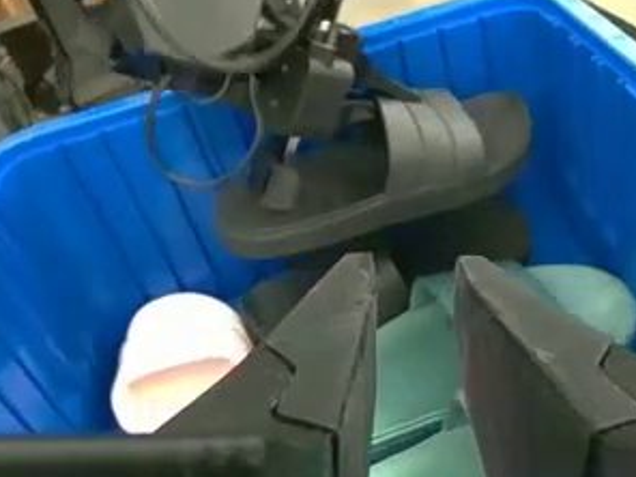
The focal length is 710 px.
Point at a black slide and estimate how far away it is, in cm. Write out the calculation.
Position in the image: (441, 149)
Edge pixels: (218, 214), (529, 119)
Span in the image = √((529 - 218)² + (214 - 119)²) = 325 px
Actual span ≈ 21.7 cm
Depth = focal length · actual span / span in the image = 710 · 21.7 / 325 = 47.4 cm
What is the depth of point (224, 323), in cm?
49.0
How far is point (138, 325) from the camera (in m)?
0.486
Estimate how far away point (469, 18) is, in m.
0.521
